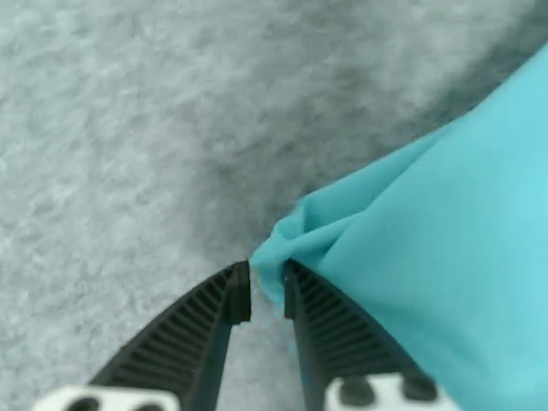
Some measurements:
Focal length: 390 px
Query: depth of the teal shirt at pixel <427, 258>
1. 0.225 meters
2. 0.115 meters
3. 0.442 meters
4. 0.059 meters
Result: 2. 0.115 meters
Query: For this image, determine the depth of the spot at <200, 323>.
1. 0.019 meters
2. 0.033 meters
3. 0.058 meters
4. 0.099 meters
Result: 4. 0.099 meters
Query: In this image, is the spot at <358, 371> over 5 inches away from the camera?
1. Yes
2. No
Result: 2. No
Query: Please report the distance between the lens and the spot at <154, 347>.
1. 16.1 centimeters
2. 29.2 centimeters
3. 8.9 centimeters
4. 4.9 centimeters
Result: 3. 8.9 centimeters
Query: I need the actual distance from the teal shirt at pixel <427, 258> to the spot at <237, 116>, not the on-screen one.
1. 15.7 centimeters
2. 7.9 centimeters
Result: 2. 7.9 centimeters
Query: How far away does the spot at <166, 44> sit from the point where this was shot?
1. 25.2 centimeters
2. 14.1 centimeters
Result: 2. 14.1 centimeters
